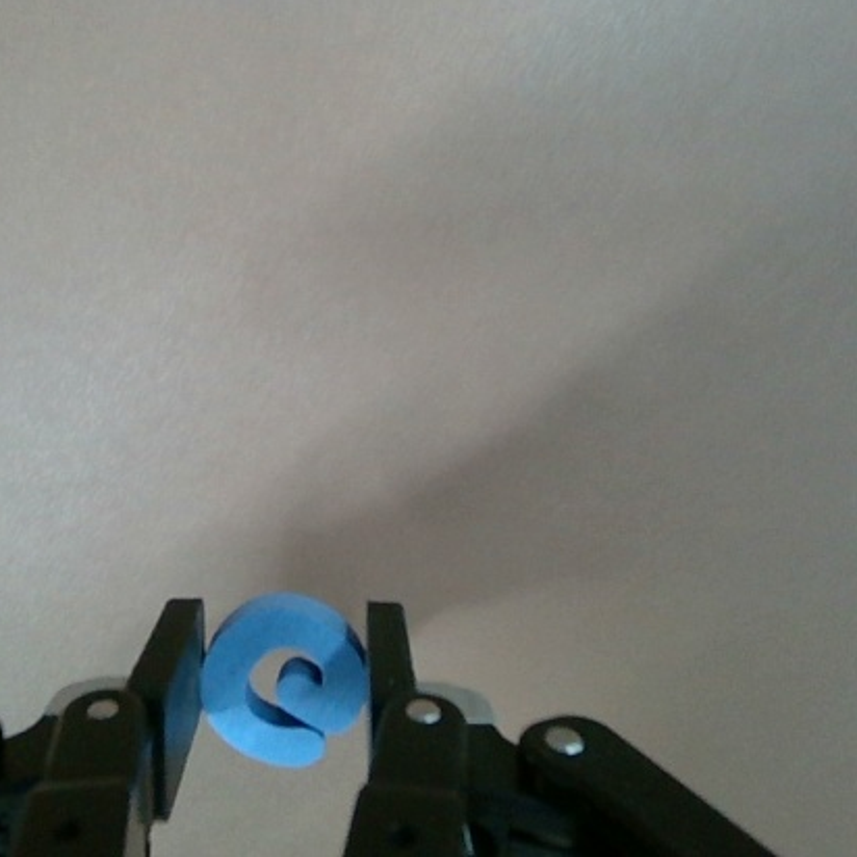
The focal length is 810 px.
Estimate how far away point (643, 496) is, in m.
0.18
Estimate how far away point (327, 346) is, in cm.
18.5
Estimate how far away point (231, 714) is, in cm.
15.4
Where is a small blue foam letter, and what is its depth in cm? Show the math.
Position in the image: (283, 683)
Opposite edges: (223, 739), (344, 618)
Size in the image = sqrt((344 - 223)^2 + (739 - 618)^2) = 171 px
Actual size: about 3.3 cm
Distance from the camera = focal length * actual size / size in the image = 810 * 3.3 / 171 = 15.6 cm
